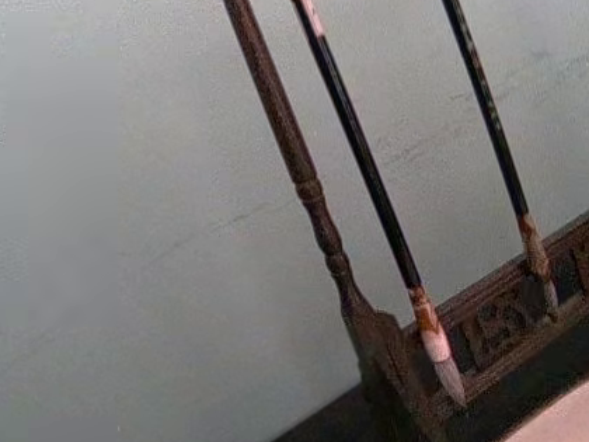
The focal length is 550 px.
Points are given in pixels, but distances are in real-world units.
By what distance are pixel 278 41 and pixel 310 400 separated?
293mm

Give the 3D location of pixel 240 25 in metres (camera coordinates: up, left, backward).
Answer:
(0.092, 0.025, -0.257)

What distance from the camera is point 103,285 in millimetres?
397

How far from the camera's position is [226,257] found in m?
0.42

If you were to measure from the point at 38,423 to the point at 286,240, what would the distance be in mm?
224

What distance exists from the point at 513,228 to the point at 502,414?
22.9cm

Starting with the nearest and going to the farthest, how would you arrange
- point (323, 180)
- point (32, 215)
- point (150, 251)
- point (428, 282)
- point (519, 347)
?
point (519, 347)
point (32, 215)
point (150, 251)
point (323, 180)
point (428, 282)

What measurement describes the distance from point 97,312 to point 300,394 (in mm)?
181

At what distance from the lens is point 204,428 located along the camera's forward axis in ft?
1.45

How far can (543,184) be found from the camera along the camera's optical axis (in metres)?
0.51

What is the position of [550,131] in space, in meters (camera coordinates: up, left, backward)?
(0.083, -0.236, -0.503)

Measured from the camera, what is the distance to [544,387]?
0.33 metres

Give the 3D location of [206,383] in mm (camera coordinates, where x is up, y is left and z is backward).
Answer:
(-128, 69, -438)

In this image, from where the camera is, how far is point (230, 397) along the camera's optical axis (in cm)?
44.5

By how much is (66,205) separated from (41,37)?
0.11 m

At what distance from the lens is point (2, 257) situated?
0.37 m

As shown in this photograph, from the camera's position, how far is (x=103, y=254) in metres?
0.39

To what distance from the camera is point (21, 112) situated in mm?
358

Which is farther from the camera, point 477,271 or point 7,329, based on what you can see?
point 477,271

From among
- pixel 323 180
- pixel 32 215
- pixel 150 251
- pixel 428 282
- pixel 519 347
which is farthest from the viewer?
pixel 428 282

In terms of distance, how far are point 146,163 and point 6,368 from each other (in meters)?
0.17

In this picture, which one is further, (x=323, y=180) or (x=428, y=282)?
(x=428, y=282)
